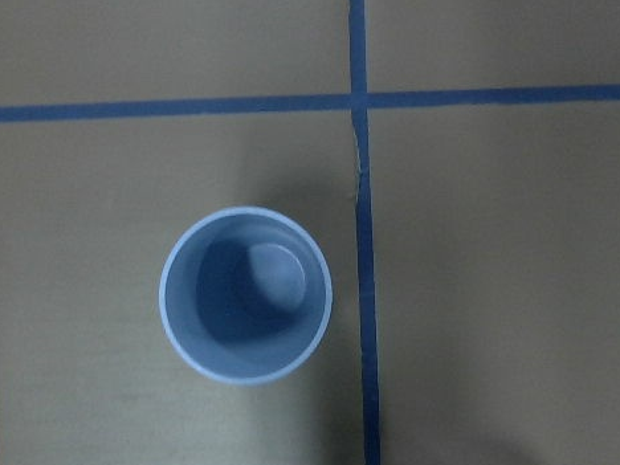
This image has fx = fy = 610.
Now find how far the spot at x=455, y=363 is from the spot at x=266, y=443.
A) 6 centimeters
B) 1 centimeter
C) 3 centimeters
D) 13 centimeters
D
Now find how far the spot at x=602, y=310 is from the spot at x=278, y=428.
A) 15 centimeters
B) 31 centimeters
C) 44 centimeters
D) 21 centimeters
D
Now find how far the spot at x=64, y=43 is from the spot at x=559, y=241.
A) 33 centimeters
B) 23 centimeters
A
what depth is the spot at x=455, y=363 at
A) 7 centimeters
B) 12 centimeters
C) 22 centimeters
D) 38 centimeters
D
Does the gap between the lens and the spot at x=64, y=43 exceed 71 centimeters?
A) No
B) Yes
A
